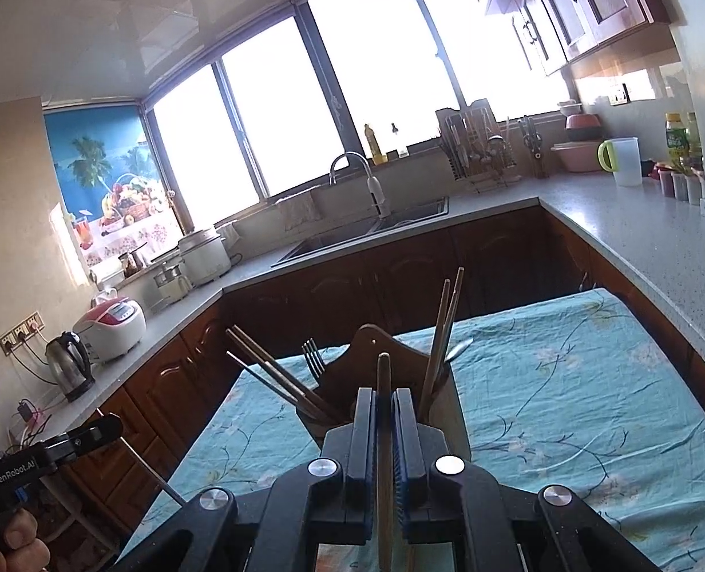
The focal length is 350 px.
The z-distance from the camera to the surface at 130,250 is 1.854 m.
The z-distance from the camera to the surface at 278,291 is 1.531 m.
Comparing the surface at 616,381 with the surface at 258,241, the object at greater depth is the surface at 258,241.
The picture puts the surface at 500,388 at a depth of 0.430 m.
